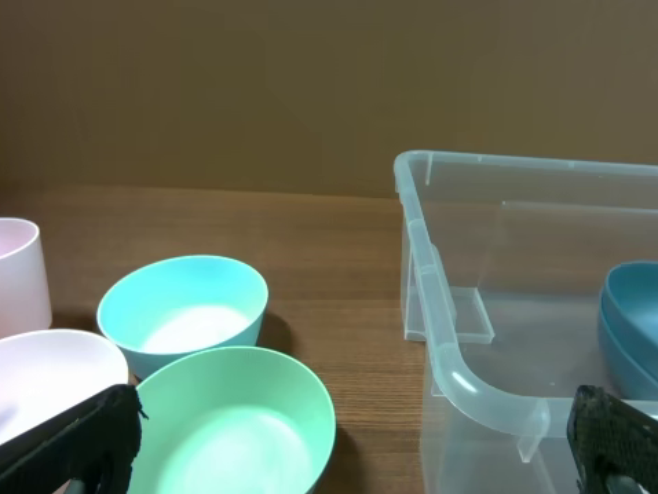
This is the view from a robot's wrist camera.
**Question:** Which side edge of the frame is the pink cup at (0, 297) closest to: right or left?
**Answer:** Left.

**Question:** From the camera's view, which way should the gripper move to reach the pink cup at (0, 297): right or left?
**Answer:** Left.

